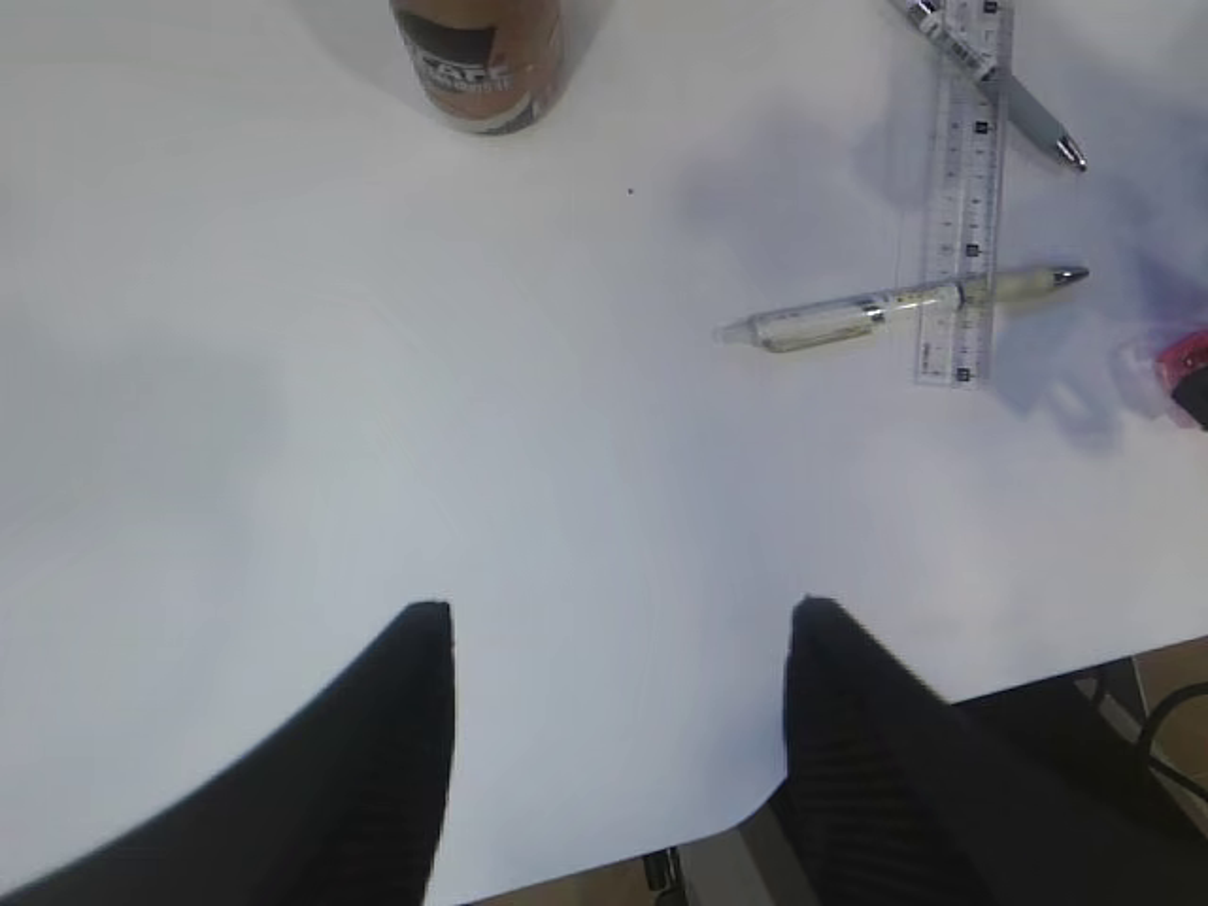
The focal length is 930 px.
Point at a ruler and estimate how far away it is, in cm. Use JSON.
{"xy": [971, 123], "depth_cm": 38.0}
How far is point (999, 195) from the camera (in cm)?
38.0
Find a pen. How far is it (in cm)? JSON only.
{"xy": [844, 319], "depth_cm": 37.0}
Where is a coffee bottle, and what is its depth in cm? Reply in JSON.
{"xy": [484, 55], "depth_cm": 30.6}
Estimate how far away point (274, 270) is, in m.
0.372
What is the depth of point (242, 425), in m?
0.368
